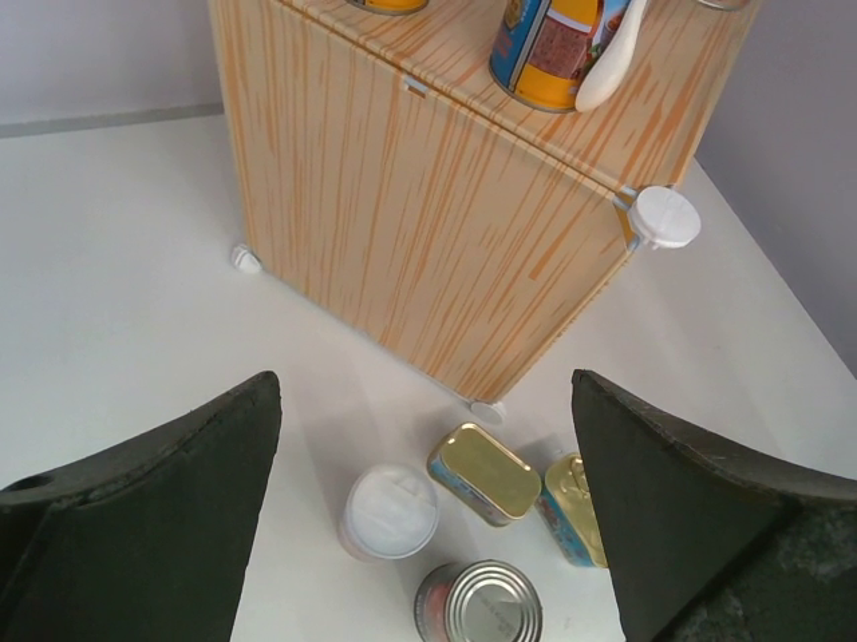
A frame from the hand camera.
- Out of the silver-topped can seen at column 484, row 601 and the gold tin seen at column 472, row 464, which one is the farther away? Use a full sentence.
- Of the pair the silver-topped can seen at column 484, row 601 and the gold tin seen at column 472, row 464, the one farther out is the gold tin.
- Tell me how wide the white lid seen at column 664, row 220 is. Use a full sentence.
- The width of the white lid seen at column 664, row 220 is 35 millimeters.
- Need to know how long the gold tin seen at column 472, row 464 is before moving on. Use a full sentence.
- The estimate for the length of the gold tin seen at column 472, row 464 is 98 millimeters.
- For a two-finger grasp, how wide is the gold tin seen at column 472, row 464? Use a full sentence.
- Width-wise, the gold tin seen at column 472, row 464 comes in at 64 millimeters.
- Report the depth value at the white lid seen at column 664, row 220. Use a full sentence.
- As far as I can tell, the white lid seen at column 664, row 220 is 263 millimeters from the camera.
